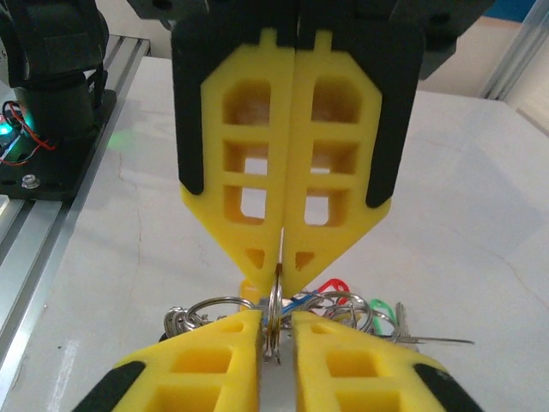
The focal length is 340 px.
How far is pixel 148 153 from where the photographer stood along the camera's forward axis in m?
0.365

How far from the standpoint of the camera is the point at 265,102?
0.266 feet

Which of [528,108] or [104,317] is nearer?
[104,317]

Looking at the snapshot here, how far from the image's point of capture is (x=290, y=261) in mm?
88

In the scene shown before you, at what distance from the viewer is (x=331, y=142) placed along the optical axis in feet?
0.252

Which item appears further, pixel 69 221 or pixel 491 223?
pixel 491 223

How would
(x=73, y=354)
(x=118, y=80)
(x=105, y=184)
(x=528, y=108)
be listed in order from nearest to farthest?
(x=73, y=354) → (x=105, y=184) → (x=118, y=80) → (x=528, y=108)

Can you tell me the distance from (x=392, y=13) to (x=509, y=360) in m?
0.297

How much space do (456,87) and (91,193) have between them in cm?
74.4

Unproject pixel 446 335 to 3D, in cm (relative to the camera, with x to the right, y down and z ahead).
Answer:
(13.9, 10.3, 26.7)

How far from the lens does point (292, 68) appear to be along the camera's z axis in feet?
0.232

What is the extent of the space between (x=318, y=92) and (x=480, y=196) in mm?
425

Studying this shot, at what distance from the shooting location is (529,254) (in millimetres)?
355

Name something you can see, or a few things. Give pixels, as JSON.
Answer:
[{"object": "keyring", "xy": [273, 318]}]

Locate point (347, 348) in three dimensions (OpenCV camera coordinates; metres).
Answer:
(0.016, 0.030, 0.071)

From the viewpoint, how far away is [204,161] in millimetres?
80

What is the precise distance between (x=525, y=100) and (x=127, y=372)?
2.800 ft

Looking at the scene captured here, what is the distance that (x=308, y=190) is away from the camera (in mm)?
83
